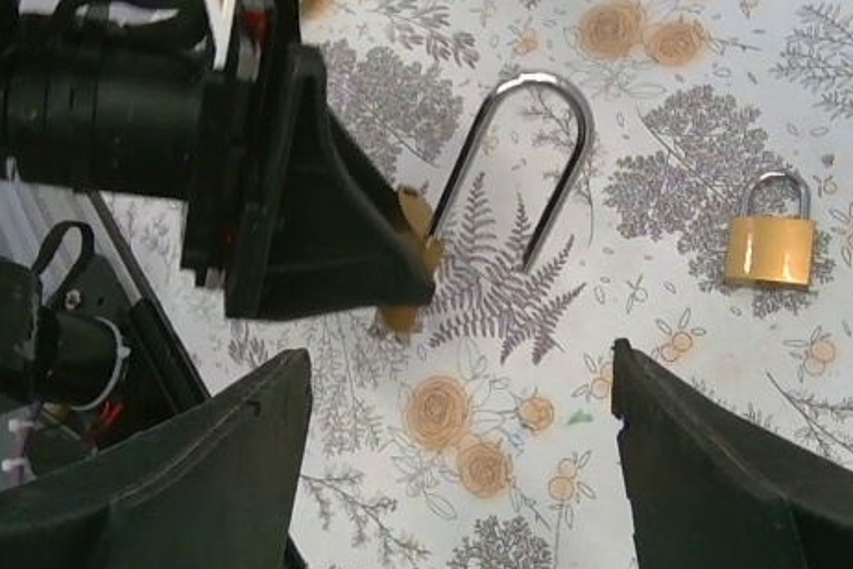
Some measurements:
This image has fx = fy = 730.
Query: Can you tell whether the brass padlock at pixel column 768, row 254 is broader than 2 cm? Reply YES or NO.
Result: YES.
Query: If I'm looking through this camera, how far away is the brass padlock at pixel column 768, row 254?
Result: Roughly 32.6 cm.
